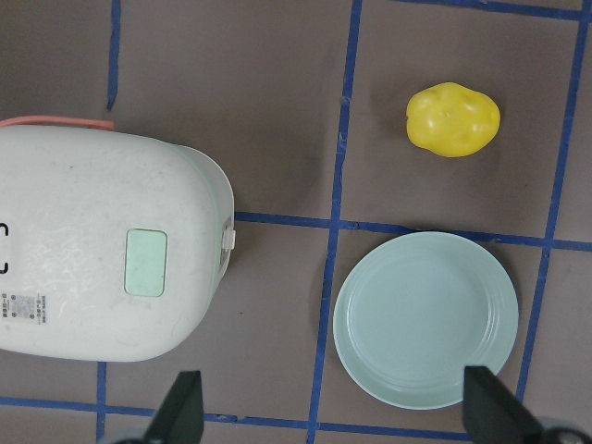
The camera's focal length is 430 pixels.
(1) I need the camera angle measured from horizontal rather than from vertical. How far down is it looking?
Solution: 82 deg.
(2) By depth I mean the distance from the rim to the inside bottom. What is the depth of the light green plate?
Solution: 0.013 meters.
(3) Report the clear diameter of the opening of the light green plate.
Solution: 0.185 meters.
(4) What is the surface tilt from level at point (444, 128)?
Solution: 17 deg.
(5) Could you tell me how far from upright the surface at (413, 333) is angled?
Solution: 89 deg.
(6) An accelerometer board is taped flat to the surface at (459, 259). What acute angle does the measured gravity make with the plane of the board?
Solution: 70 deg.
